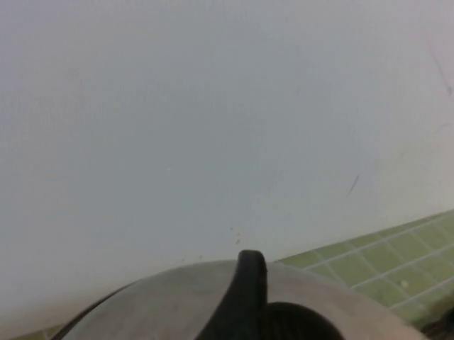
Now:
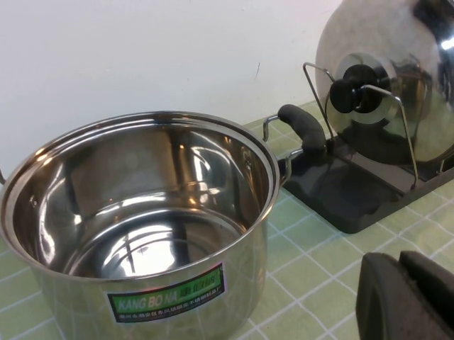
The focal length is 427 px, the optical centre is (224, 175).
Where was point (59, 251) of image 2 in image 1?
out of view
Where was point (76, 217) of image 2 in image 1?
out of view
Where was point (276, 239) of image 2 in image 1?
out of view
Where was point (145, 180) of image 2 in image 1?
out of view
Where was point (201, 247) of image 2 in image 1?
out of view
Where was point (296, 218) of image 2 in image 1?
out of view
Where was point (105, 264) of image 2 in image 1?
out of view
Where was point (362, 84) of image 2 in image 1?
out of view
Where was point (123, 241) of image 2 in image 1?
out of view
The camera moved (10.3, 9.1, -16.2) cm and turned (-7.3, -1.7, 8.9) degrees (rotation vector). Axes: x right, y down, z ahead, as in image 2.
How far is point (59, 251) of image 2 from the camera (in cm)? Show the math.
Match in image 1: out of view, so can't triangulate
Estimated depth ≈ 44.6 cm
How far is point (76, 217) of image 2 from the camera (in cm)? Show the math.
Match in image 1: out of view, so can't triangulate
Estimated depth ≈ 47.3 cm
